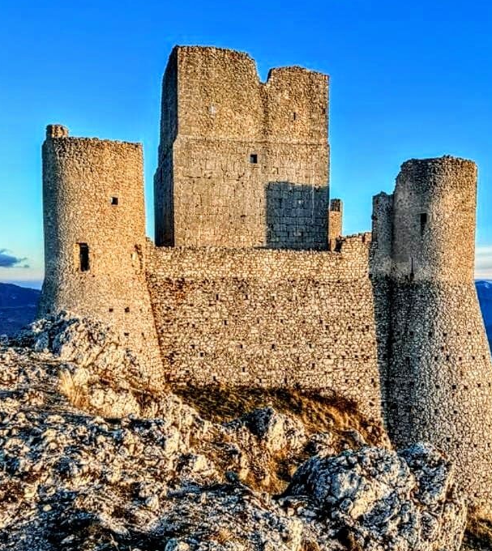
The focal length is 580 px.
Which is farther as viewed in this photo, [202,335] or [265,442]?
[202,335]

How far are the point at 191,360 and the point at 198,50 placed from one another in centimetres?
1268

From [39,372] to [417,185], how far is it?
16900 mm

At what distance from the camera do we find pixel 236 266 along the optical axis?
2089 centimetres

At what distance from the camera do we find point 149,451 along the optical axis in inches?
288

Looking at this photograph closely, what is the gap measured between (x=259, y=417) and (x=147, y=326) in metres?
8.39

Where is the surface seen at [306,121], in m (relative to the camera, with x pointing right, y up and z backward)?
(2.68, 6.82, -25.21)

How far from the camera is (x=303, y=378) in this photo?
2105cm

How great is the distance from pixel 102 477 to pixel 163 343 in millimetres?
13304

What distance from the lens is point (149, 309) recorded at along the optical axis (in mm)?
19300

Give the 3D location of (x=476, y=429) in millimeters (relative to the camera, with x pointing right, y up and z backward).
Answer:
(8270, -5535, -21001)

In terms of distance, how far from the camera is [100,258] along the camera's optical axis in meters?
17.9

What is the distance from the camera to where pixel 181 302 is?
789 inches

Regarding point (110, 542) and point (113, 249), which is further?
point (113, 249)

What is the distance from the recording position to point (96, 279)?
58.5 ft

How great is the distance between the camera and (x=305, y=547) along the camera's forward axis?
251 inches

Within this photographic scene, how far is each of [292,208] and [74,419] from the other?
18703 mm

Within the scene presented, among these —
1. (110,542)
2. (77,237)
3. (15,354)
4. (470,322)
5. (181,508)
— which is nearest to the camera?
(110,542)

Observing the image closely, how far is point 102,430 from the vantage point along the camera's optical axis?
7.30m

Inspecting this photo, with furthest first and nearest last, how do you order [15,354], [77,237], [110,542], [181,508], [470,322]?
[470,322]
[77,237]
[15,354]
[181,508]
[110,542]

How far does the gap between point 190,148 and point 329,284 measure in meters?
8.00

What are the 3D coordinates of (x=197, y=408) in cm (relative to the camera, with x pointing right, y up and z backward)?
(-150, -411, -1794)

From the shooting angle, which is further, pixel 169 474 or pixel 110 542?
pixel 169 474
